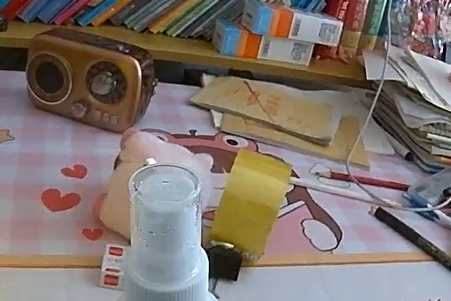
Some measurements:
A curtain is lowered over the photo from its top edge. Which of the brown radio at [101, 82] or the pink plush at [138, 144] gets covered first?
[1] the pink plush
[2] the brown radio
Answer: 2
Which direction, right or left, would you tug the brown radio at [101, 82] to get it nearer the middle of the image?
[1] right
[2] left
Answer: 1
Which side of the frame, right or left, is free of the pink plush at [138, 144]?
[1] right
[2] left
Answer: 1
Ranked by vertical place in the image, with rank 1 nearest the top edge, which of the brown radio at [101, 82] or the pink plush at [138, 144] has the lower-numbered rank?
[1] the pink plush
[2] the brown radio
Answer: 2
